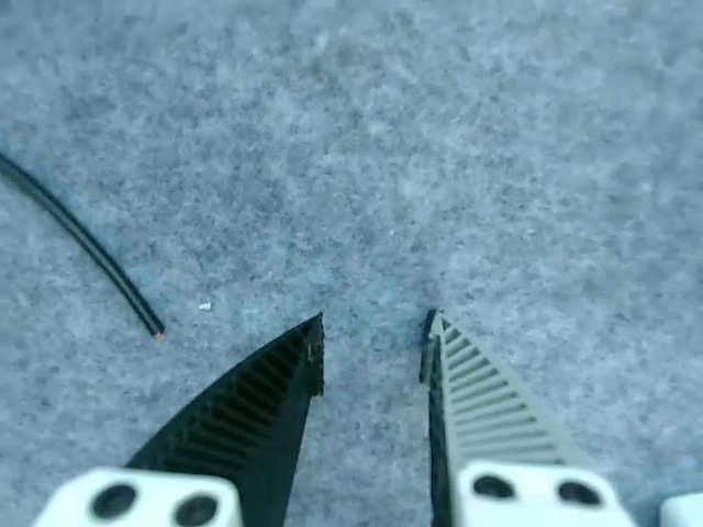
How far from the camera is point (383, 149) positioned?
127 mm

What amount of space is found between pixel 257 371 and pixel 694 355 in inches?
4.56

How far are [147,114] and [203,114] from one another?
0.015 m

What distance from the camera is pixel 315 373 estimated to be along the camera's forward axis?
12.2cm

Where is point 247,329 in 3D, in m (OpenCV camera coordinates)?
(-0.029, 0.018, 0.140)

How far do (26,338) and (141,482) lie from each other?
96 millimetres

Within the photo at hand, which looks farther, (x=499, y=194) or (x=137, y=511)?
(x=499, y=194)

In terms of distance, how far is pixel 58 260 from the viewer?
13.8 cm

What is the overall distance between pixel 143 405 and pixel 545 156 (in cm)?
13.2

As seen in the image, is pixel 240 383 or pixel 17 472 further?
pixel 17 472

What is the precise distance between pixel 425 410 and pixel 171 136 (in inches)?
4.02

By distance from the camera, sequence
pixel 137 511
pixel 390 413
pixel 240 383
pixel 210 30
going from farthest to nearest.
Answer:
pixel 390 413
pixel 210 30
pixel 240 383
pixel 137 511

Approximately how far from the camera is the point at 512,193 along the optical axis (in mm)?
128

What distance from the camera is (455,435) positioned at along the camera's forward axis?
0.086 meters

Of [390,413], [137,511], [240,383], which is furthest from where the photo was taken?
[390,413]

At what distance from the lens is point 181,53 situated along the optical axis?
4.91 inches

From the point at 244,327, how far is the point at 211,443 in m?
0.055

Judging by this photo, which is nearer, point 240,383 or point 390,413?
point 240,383

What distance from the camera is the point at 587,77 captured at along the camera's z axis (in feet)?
0.397

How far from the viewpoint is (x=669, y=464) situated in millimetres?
142

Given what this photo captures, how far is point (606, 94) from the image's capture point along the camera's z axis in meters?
0.121

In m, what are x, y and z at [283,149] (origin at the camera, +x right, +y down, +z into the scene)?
(-0.017, -0.030, 0.129)

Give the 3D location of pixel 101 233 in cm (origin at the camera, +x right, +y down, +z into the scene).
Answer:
(-6.8, -0.9, 13.7)
